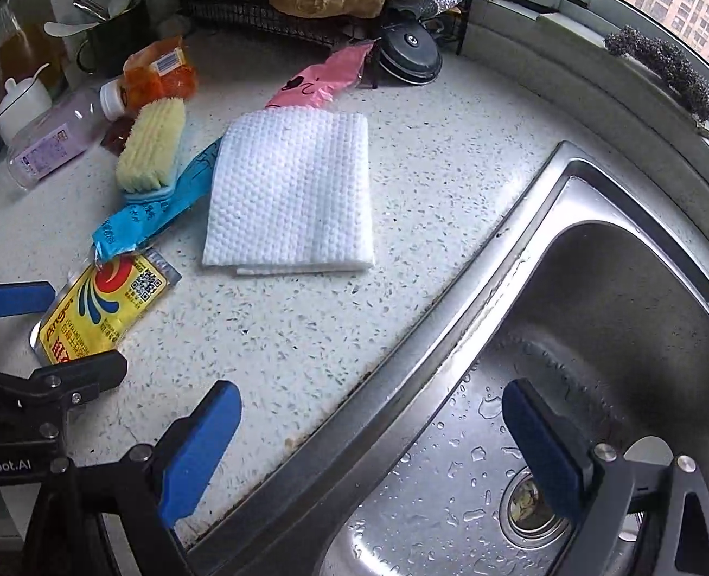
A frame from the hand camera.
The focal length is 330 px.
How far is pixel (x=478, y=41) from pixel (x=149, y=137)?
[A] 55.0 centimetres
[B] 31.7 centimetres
B
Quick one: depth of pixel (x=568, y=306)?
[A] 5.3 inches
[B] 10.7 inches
B
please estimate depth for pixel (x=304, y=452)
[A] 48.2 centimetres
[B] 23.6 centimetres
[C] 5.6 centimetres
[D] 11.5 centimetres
D
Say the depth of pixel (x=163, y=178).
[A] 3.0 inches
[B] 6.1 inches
B
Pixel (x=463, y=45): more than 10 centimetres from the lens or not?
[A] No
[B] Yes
B
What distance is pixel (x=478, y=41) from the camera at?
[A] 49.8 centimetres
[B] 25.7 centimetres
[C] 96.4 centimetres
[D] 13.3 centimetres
B
